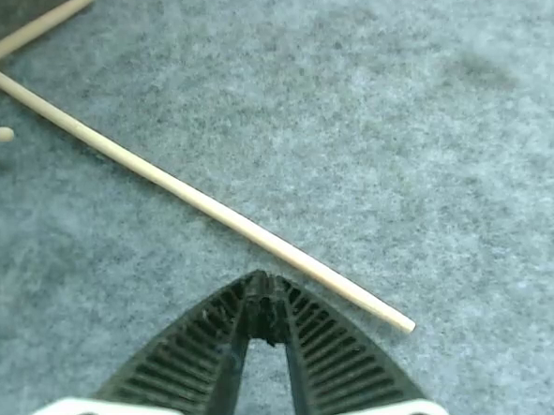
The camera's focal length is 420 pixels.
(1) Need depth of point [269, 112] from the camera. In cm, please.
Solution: around 16.6 cm
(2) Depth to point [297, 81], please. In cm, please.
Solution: around 16.8 cm
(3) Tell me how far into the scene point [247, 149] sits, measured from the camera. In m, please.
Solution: around 0.163 m
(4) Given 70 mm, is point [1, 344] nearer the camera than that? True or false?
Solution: false
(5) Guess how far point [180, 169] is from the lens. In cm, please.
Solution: around 16.3 cm
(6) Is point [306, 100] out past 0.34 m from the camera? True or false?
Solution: false
